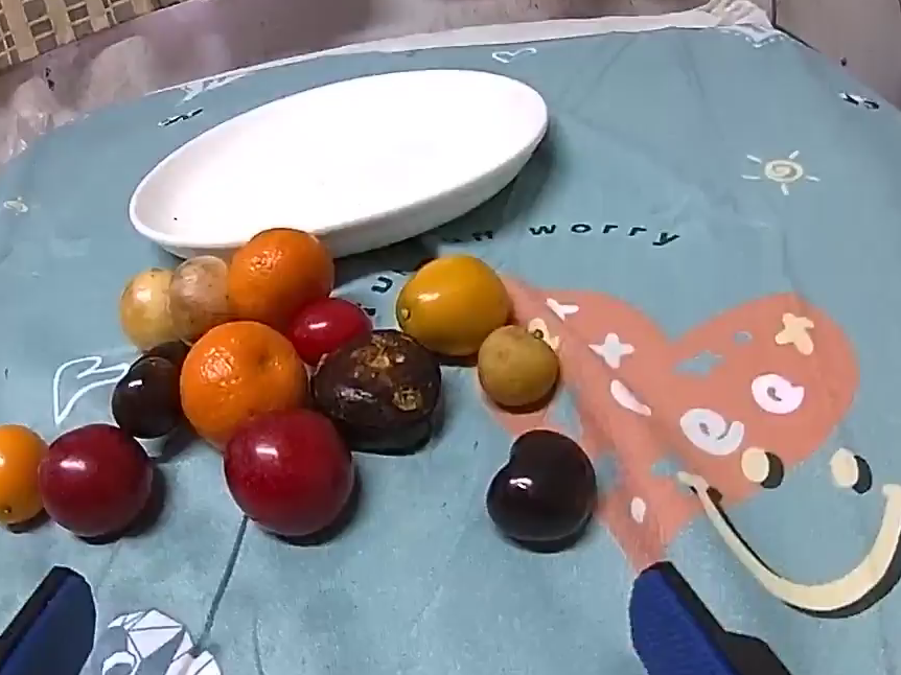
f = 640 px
The physical width of the small red fruit @ [291, 472] comes out to 0.037 metres.
In this photo, of the small red fruit @ [291, 472] and the yellow speckled fruit @ [454, 303], the more distant one is the yellow speckled fruit.
Seen from the camera, of the dark cherry-like fruit @ [540, 501] and the white plate the further one is the white plate.
